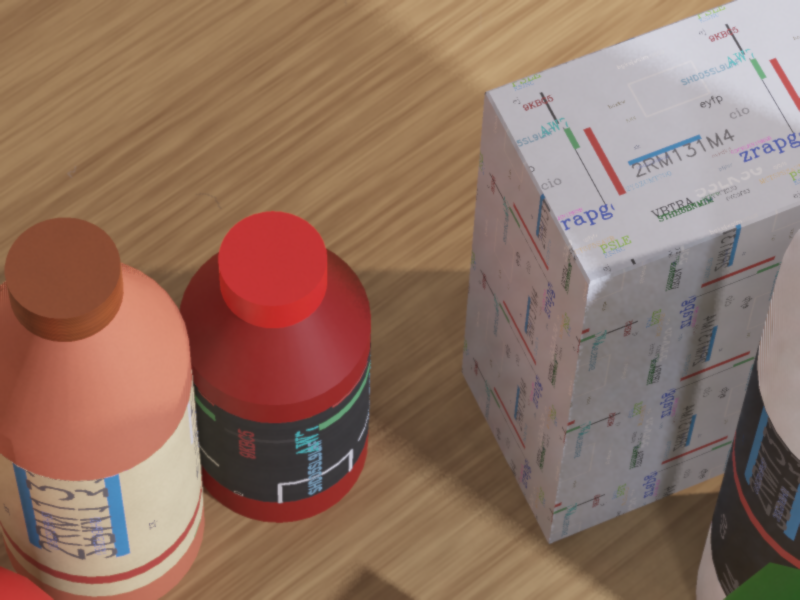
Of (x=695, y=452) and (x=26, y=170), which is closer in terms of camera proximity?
(x=695, y=452)

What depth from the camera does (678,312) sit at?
81.6 cm

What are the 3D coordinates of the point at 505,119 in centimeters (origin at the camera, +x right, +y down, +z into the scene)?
(2.8, -4.8, 80.0)

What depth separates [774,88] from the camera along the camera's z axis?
806 mm

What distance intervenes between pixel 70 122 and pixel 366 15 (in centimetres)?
10.6

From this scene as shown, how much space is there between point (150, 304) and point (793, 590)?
46.1 cm

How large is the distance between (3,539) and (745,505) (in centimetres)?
23.6

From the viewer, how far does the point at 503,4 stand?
1016mm

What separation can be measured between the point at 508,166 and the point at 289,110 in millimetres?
198

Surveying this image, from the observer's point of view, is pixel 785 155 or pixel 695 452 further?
pixel 695 452

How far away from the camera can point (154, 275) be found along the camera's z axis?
96.4 cm

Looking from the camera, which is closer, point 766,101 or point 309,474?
point 766,101

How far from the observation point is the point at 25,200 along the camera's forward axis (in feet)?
3.203

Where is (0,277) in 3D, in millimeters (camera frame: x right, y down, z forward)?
(-127, -7, 963)

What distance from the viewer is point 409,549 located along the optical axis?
921 millimetres

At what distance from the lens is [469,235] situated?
3.193ft

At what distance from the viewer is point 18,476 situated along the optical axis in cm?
83.3
